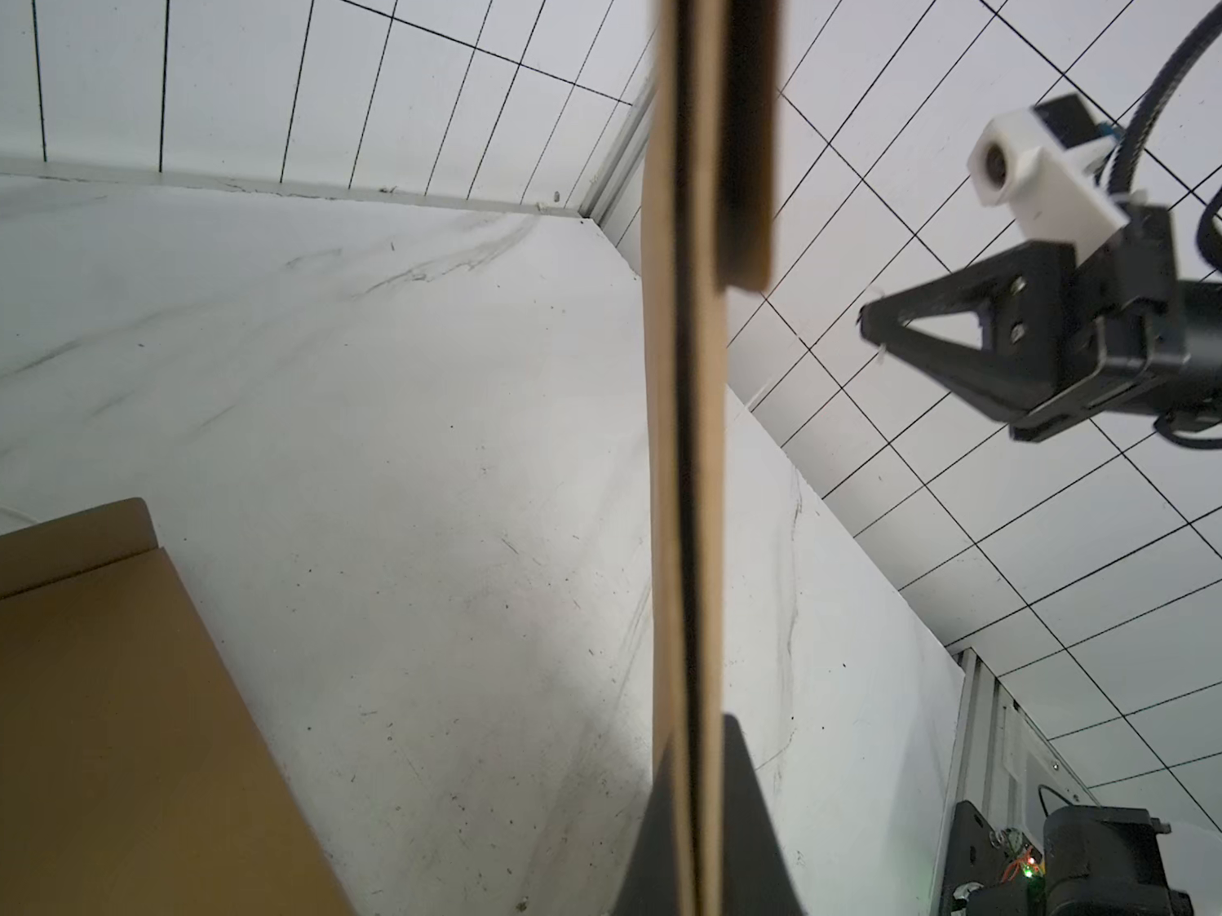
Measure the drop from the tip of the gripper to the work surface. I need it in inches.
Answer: 9.1 inches
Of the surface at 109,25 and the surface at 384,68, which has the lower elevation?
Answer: the surface at 109,25
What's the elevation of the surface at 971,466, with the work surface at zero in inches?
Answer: 5.6 inches
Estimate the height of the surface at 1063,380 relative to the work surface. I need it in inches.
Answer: 11.5 inches
